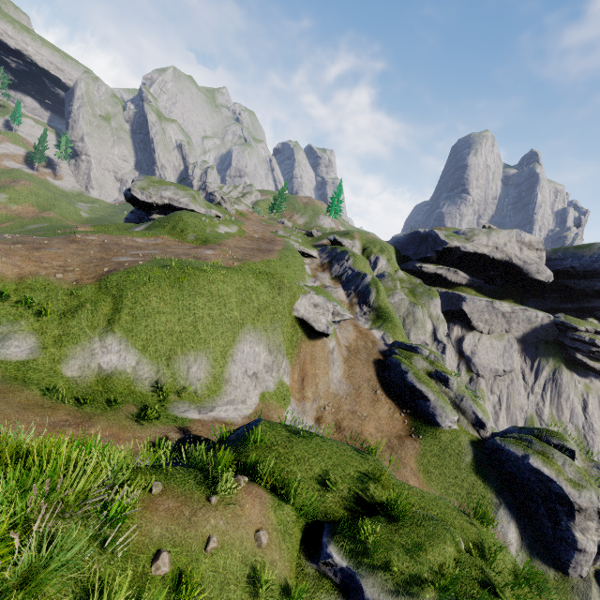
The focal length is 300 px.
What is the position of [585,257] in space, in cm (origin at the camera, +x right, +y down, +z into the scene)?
(4868, -727, 5116)

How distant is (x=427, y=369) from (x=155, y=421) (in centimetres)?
1958

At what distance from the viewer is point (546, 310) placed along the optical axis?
5709 cm

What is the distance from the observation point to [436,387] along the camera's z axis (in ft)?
70.5

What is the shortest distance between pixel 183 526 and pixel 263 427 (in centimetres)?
392

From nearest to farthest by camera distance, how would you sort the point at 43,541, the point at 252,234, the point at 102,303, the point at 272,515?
the point at 43,541 → the point at 272,515 → the point at 102,303 → the point at 252,234

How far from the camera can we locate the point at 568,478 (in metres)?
16.2

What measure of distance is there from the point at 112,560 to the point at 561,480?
21.2 m

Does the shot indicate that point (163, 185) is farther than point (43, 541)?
Yes

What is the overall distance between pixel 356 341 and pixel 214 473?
2103 cm

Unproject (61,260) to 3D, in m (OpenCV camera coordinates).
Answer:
(-14.02, -2.34, 17.62)

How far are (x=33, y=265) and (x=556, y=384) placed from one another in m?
66.3

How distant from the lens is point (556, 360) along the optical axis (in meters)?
49.4

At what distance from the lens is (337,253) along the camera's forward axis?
44.6 m

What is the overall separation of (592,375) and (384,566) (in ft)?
218

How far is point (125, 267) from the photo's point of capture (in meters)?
17.5

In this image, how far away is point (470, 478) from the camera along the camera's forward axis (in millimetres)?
17812

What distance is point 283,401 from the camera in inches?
728

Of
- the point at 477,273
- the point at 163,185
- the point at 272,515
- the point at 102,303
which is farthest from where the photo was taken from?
the point at 477,273

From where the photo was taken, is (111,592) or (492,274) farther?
(492,274)

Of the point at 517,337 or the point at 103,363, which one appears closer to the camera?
the point at 103,363

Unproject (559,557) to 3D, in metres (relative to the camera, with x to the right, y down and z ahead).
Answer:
(13.33, 13.23, 15.42)

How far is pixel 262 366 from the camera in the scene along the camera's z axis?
18.5 m
